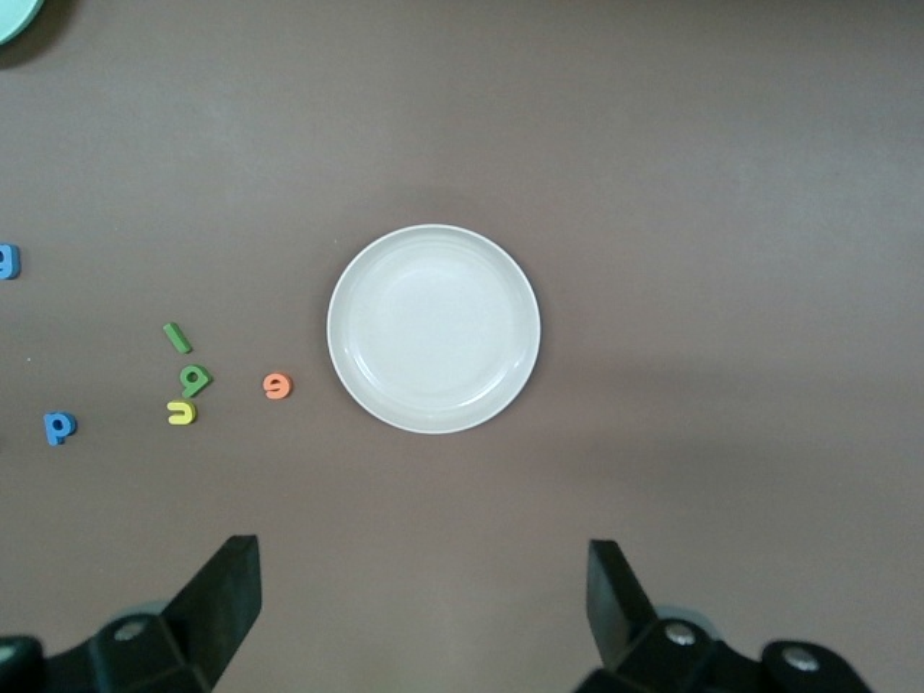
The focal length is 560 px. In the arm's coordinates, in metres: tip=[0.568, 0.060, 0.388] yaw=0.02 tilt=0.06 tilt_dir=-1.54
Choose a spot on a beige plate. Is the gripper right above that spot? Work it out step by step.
Beige plate: pixel (433, 328)
Spot straight below the gripper: (450, 340)
Gap right in the picture ≈ -0.016 m
Gap up in the picture ≈ 0.011 m
Picture right, in the arm's axes = (cos(yaw), sin(yaw)) = (cos(0.02), sin(0.02)) = (1.000, 0.020)
Picture up, in the arm's axes = (-sin(yaw), cos(yaw)) = (-0.020, 1.000)
Move = gap right × picture right + gap up × picture up = -0.016 × (1.000, 0.020) + 0.011 × (-0.020, 1.000) = (-0.016, 0.011) m
Goal = tip + move = (0.568, 0.060) + (-0.016, 0.011) = (0.552, 0.071) m
Distance to move = √((-0.016)² + 0.011²) = 0.019 m
Lined up (within 0.02 m)? 0.019 < 0.02, so yes
